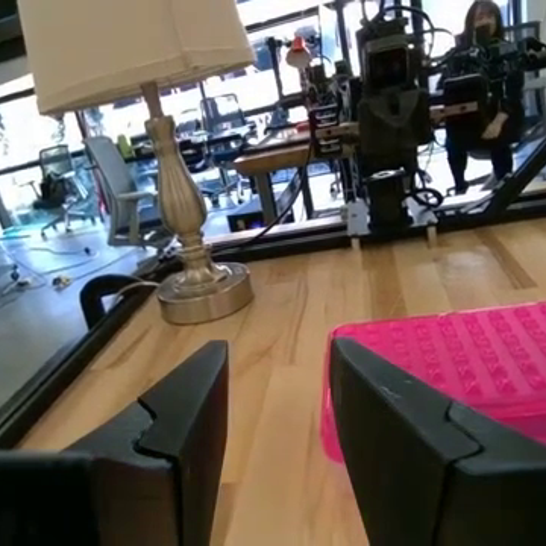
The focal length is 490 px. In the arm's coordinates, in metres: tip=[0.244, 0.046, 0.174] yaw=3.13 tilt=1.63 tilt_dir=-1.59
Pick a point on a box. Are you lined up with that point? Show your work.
Box: at (537, 372)
Going straight down, the gripper lands: below the picture
Error right in the picture ≈ 0.138 m
Error up in the picture ≈ 0.154 m
Picture right, in the arm's axes = (cos(yaw), sin(yaw)) = (cos(3.13), sin(3.13)) = (-1.000, 0.012)
Picture up, in the arm's axes = (-sin(yaw), cos(yaw)) = (-0.012, -1.000)
Move = error right × picture right + error up × picture up = 0.138 × (-1.000, 0.012) + 0.154 × (-0.012, -1.000) = (-0.140, -0.152) m
New position = tip + move = (0.244, 0.046) + (-0.140, -0.152) = (0.104, -0.106) m
Distance to move = √((-0.140)² + (-0.152)²) = 0.207 m
Lined up (within 0.02 m)? 0.207 ≥ 0.02, so no
